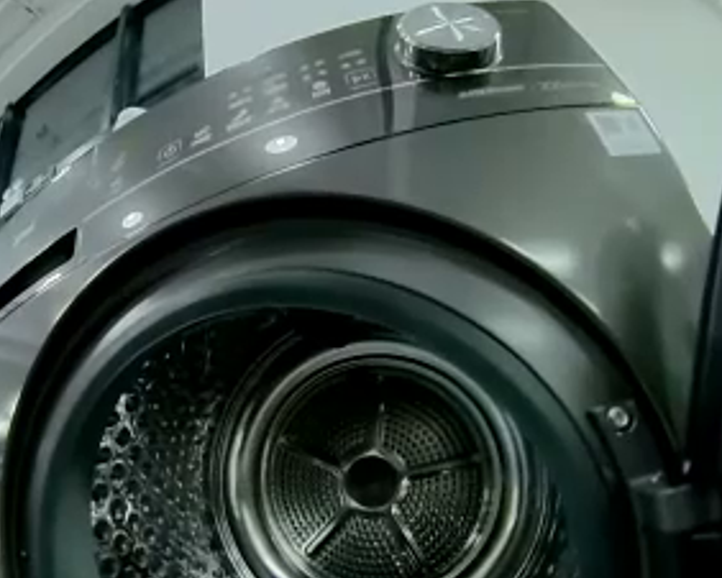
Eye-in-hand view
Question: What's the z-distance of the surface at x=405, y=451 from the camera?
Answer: 609 mm.

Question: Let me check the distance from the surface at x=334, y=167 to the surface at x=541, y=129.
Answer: 116 mm.

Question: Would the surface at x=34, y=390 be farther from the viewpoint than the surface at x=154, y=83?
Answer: No.

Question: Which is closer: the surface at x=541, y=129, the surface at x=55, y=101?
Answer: The surface at x=541, y=129.

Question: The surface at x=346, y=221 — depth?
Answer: 220 mm.

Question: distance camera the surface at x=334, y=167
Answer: 218 mm.

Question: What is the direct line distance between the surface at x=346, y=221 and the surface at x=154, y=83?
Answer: 3164 mm.

